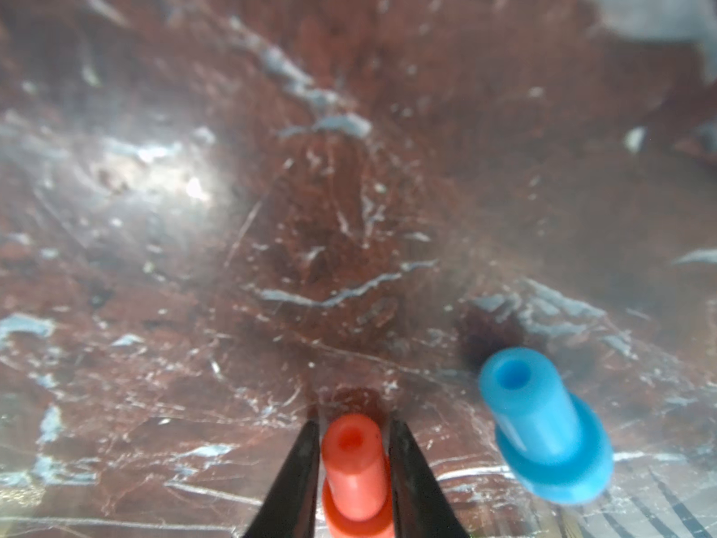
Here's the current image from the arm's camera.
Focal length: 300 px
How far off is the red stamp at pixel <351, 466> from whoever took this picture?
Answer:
Somewhere near 8.4 centimeters.
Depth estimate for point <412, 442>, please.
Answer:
Roughly 8.3 centimeters.
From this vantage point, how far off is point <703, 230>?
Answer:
6.3 centimeters or so.
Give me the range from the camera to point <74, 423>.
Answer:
Its depth is about 8.6 centimeters.
